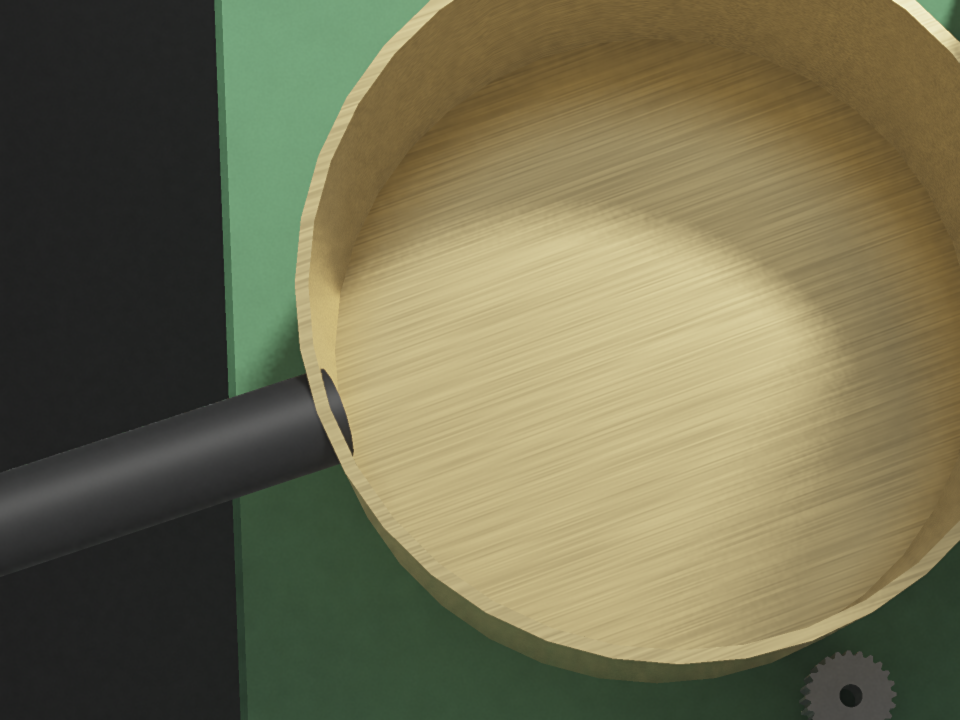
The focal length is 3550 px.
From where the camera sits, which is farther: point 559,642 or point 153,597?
point 153,597

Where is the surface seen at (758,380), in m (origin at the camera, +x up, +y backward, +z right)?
(-0.005, -0.881, 0.069)

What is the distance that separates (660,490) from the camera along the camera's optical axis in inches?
34.51

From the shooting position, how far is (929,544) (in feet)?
2.650

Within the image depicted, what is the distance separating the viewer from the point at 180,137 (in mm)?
1556

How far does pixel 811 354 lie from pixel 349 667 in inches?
5.44

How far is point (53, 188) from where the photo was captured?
1553 millimetres

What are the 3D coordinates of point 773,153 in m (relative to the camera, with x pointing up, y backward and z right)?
(0.052, -0.890, 0.074)

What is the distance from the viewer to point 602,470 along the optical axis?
0.877m

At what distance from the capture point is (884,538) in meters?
0.875

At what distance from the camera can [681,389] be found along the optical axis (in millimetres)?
881

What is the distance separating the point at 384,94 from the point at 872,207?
14.1 centimetres

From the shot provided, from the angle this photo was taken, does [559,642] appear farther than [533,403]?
No

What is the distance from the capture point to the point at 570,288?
88.5cm

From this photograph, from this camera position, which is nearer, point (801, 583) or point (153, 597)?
point (801, 583)

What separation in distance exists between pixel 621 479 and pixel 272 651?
96mm

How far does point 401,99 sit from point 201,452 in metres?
0.110
